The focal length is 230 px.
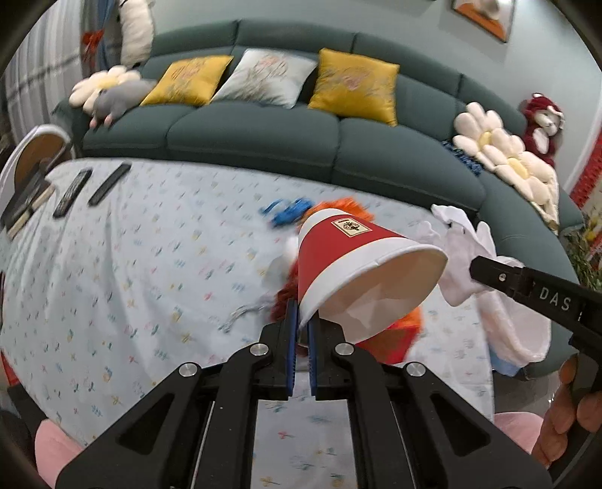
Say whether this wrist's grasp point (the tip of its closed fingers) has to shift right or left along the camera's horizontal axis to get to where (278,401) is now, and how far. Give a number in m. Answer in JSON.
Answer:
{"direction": "left", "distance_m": 0.025}

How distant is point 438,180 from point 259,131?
2.358 ft

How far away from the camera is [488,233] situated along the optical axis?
0.159 metres

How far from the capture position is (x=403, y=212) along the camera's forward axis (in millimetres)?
461

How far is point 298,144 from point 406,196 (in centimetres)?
46.0

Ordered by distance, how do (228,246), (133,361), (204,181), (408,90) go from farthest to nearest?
(408,90)
(204,181)
(228,246)
(133,361)

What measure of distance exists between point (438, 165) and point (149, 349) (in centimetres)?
105.0

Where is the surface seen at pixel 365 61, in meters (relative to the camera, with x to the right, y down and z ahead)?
(0.326, -0.943, 0.892)

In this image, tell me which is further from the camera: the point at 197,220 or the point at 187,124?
the point at 187,124

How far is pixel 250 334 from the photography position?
0.257m

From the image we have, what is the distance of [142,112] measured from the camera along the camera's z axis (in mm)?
816

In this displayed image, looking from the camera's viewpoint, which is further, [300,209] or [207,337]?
[300,209]

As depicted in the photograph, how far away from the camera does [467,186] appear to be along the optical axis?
782 mm

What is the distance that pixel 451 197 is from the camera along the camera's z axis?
796 millimetres

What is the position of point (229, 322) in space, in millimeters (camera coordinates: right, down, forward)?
(-88, 96, 261)

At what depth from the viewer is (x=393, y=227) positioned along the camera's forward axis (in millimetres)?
424

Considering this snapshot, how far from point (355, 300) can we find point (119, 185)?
1.803 feet

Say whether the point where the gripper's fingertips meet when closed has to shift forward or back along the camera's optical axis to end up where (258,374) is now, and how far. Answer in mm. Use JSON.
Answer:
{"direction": "back", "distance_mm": 61}

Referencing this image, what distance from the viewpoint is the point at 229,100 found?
92.2 cm

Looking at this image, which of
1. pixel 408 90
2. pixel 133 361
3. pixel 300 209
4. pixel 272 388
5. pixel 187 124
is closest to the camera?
pixel 272 388

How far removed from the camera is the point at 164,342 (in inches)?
8.87

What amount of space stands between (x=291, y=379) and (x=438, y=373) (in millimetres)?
288

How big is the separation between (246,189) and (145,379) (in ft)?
1.220

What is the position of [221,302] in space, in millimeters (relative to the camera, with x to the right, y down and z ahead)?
(-103, 75, 278)

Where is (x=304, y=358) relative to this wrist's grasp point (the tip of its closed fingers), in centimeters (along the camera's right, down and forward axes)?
(0.4, 9.6, 11.4)

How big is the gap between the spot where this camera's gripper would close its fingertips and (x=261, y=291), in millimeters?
179

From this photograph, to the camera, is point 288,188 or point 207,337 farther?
point 288,188
